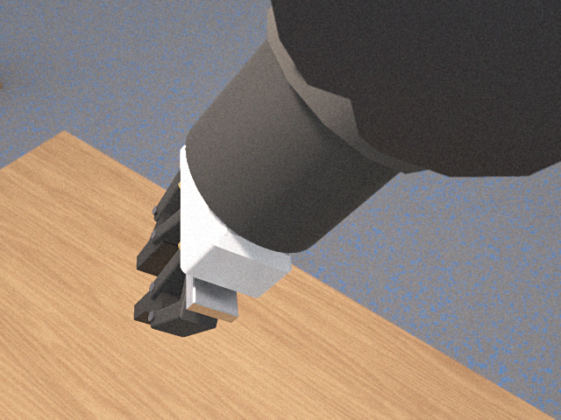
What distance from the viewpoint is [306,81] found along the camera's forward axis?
0.21 m

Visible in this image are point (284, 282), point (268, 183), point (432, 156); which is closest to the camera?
point (432, 156)

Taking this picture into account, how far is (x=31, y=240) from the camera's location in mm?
776

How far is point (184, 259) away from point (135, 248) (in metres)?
0.52

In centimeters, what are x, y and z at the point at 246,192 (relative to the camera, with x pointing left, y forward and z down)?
(1.2, 24.3, -0.6)

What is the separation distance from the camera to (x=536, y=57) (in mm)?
167

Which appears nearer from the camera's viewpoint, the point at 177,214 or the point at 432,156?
the point at 432,156

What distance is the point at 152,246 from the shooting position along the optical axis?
32.8 centimetres

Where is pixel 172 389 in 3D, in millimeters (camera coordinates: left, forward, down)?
(100, 637, 167)

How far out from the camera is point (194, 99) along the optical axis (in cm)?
233.8

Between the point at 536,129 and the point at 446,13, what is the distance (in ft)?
0.13

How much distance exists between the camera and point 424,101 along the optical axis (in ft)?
0.63

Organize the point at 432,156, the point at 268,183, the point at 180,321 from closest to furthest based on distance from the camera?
1. the point at 432,156
2. the point at 268,183
3. the point at 180,321

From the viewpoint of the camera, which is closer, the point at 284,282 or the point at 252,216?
the point at 252,216

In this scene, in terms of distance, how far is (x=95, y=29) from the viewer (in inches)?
105.61

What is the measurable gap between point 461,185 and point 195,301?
6.011 ft

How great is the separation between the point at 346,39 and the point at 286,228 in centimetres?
8.1

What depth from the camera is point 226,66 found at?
247.7 cm

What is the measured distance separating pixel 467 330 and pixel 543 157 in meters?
1.54

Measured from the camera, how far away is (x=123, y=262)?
75.0 cm

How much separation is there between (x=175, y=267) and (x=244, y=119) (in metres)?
0.09

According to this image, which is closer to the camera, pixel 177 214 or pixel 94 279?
pixel 177 214

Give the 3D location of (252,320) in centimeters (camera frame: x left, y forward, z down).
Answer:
(2.8, 69.1, 11.2)
